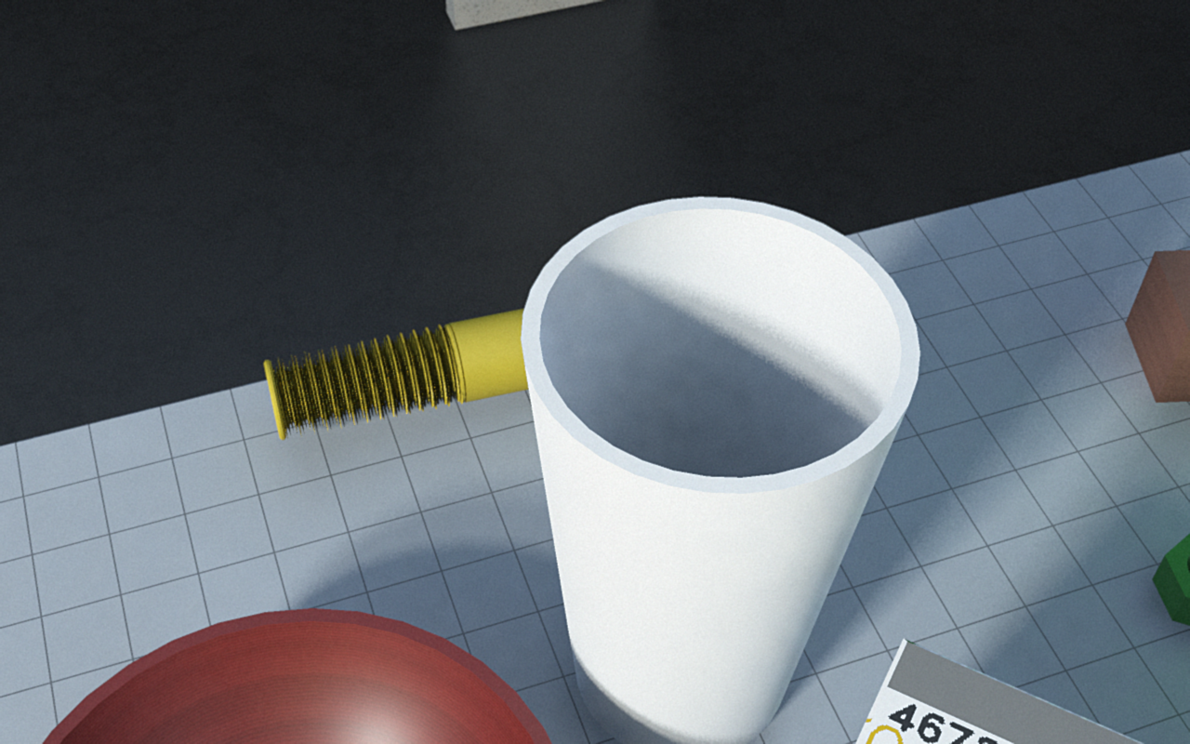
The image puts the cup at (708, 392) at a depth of 12.1 in.
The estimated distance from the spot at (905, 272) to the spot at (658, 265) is 6.0 in.
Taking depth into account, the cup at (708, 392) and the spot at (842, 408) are 1.3 in apart.
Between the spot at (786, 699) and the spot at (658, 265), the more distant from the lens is the spot at (786, 699).
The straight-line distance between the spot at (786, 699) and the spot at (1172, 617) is 3.6 in.
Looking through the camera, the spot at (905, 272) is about 16.4 in away.
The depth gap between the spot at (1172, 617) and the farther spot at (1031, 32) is 58.2 in.
